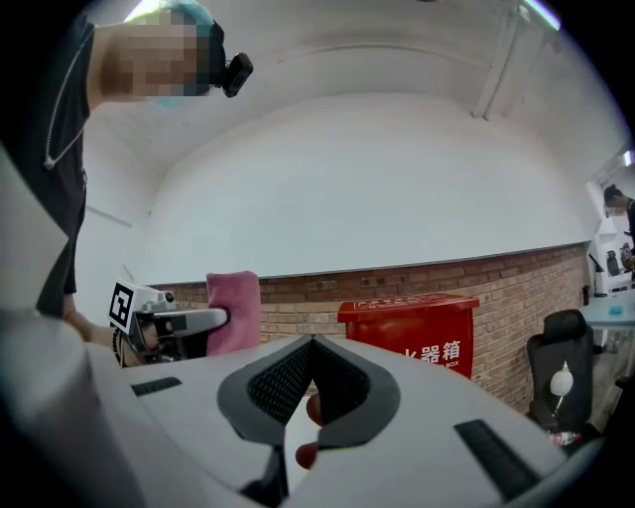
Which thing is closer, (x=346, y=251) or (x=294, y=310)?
(x=346, y=251)

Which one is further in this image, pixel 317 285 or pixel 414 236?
pixel 317 285

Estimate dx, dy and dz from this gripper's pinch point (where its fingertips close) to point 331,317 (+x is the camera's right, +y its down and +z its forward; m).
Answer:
(0.088, 0.259, 0.648)

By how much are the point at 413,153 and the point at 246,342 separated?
119.5 centimetres

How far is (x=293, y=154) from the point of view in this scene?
0.91 metres

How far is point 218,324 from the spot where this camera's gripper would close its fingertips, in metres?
0.14

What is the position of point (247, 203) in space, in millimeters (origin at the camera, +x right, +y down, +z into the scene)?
(-438, -341, 880)

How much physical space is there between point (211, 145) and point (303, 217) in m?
1.45

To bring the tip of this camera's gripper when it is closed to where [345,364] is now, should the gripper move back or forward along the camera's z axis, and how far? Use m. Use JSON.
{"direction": "back", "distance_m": 0.037}

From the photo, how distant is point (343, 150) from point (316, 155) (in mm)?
182

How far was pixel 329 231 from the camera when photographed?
29.04 inches

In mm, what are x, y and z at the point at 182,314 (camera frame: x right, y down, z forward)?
(-169, 71, 145)

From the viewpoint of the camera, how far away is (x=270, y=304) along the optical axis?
837 millimetres

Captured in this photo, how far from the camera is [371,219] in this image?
70.6 cm

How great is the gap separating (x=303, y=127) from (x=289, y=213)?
31.40 inches

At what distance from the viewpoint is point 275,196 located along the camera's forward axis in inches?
33.47

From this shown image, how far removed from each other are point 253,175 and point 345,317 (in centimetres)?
105.8

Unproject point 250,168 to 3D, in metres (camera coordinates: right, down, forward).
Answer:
(-0.478, -0.649, 0.949)

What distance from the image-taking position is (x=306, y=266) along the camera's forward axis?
0.72 m

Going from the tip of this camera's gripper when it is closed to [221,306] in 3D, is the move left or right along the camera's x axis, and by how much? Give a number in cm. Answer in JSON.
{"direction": "left", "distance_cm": 12.2}

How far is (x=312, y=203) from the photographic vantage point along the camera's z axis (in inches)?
31.22

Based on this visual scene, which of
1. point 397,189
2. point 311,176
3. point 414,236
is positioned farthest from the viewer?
point 311,176

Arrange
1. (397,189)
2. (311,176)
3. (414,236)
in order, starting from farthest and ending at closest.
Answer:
(311,176)
(397,189)
(414,236)

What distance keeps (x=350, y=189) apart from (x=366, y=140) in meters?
0.44

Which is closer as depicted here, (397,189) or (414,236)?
(414,236)

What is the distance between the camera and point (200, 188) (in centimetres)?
103.1

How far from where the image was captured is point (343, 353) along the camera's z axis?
77mm
